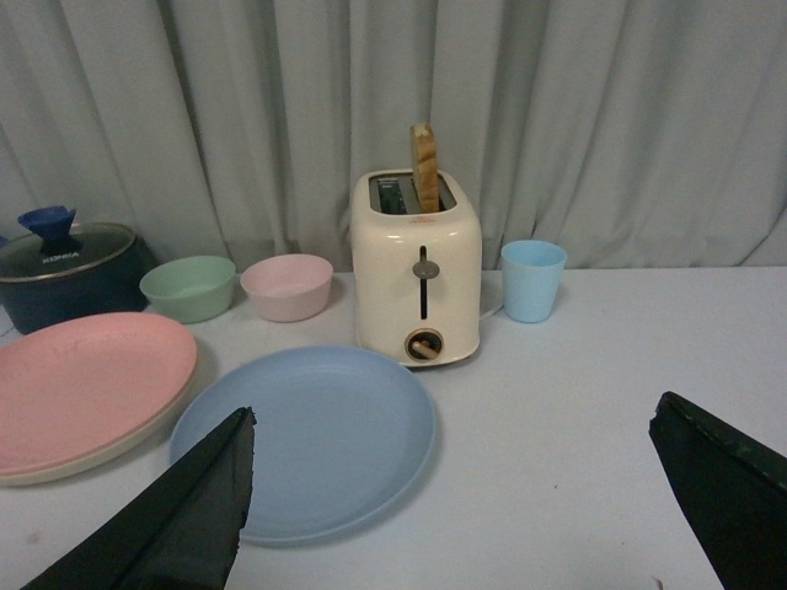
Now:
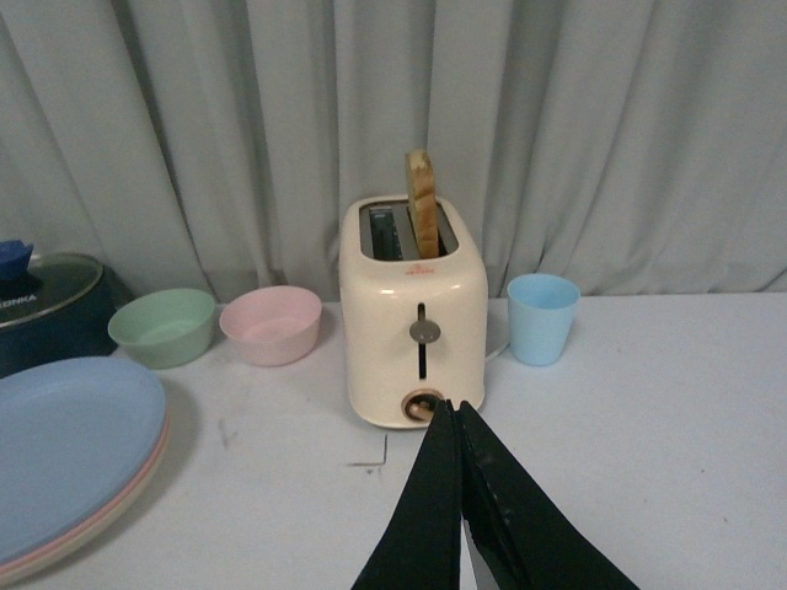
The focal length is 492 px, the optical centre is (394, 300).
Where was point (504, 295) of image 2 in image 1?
[499, 265]
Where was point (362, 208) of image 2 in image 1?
[371, 178]
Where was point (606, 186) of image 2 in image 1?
[591, 162]
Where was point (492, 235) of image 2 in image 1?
[488, 208]
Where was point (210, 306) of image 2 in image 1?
[231, 271]
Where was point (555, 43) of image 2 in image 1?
[542, 31]
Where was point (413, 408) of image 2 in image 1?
[415, 345]
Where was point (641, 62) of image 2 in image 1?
[618, 48]
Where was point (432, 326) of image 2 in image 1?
[432, 265]
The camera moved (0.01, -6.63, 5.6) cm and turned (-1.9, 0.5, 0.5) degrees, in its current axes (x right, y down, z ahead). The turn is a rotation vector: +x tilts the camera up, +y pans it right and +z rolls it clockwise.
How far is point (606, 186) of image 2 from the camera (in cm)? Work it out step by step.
In image 1: (591, 162)
Lens distortion: small
Without the rotation = (591, 162) rotated by (1.9, -0.5, -0.5) degrees = (587, 143)
Disparity in y = 143 - 186 = -43 px
Pixels from centre = 143 - 300 = -157 px
Depth = (focal length * move down - pixels from centre * move ahead) / disparity = (492 * (-6.63) - (-157) * 5.6) / (-43) = (-3261.96 - (-879.2)) / (-43) = -2382.76 / (-43) = 55.4 cm
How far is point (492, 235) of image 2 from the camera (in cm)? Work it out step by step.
In image 1: (488, 208)
Lens distortion: small
Without the rotation = (488, 208) rotated by (1.9, -0.5, -0.5) degrees = (483, 190)
Disparity in y = 190 - 235 = -45 px
Pixels from centre = 190 - 300 = -110 px
Depth = (focal length * move down - pixels from centre * move ahead) / disparity = (492 * (-6.63) - (-110) * 5.6) / (-45) = (-3261.96 - (-616)) / (-45) = -2645.96 / (-45) = 58.8 cm
